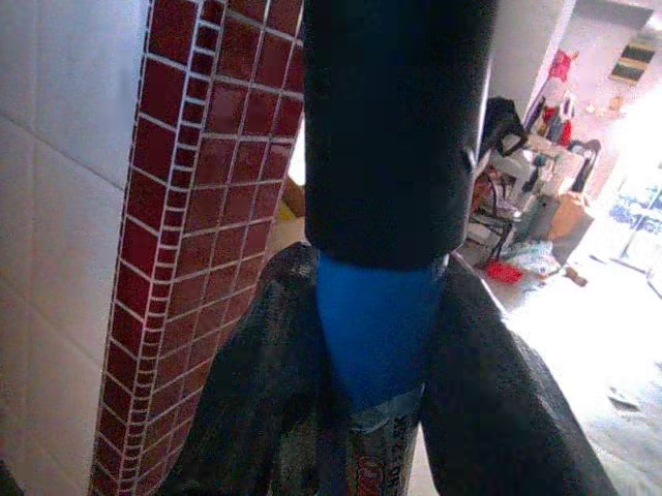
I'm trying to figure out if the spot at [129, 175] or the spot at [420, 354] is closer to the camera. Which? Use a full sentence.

Between the spot at [420, 354] and the spot at [129, 175], the nearer to the camera turns out to be the spot at [420, 354].

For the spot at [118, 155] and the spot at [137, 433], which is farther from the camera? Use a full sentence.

When the spot at [118, 155] and the spot at [137, 433] are compared by camera distance, the farther is the spot at [137, 433].

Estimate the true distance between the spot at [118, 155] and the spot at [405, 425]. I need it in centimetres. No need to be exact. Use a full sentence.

The real-world distance between the spot at [118, 155] and the spot at [405, 425] is approximately 40 cm.

